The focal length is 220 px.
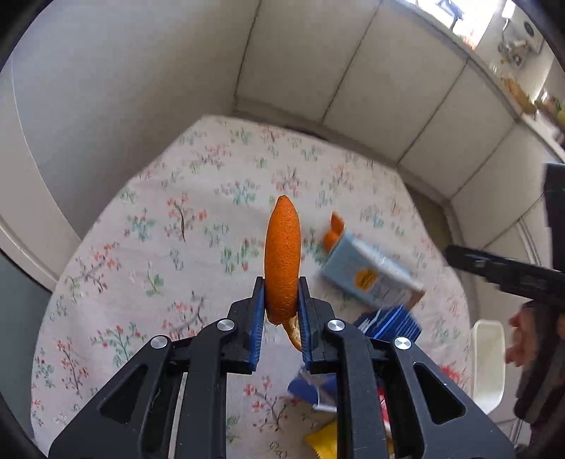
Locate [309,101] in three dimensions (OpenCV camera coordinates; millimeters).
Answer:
(111, -532, 781)

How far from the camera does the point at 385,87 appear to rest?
637 mm

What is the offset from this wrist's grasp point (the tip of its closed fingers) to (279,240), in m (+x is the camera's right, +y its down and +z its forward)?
(-0.001, -0.030, -0.024)

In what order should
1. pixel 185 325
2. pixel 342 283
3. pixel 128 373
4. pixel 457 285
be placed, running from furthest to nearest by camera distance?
1. pixel 457 285
2. pixel 342 283
3. pixel 185 325
4. pixel 128 373

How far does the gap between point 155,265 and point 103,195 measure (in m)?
0.29

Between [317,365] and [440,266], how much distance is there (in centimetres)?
38.7

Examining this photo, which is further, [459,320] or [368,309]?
[459,320]

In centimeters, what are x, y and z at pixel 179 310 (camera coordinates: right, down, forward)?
(-9.6, 7.5, 17.9)

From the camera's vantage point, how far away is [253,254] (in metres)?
0.23

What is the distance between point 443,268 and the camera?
33.9 centimetres

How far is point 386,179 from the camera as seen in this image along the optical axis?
402 millimetres

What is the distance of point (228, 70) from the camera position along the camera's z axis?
0.62 m

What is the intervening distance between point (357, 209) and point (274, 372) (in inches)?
9.89

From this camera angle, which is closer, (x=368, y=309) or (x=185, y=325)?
(x=185, y=325)

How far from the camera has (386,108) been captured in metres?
0.71

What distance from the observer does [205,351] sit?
0.06m

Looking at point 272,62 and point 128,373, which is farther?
point 272,62

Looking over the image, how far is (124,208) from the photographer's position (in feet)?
0.70

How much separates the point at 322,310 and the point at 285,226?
0.04 m

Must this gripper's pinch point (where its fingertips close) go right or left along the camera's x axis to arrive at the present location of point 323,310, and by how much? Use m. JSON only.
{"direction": "right", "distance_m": 0.018}

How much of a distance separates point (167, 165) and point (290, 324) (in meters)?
0.27

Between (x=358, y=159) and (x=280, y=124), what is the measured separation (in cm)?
63.4

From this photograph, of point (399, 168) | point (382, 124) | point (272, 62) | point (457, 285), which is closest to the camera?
point (457, 285)

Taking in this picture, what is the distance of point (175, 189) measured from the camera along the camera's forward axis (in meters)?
0.25

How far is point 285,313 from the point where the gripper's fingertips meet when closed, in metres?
0.03

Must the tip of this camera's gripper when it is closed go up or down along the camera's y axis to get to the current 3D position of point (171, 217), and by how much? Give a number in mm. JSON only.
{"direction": "up", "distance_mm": 50}

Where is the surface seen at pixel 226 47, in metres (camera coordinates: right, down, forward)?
(-0.182, -0.600, 0.505)
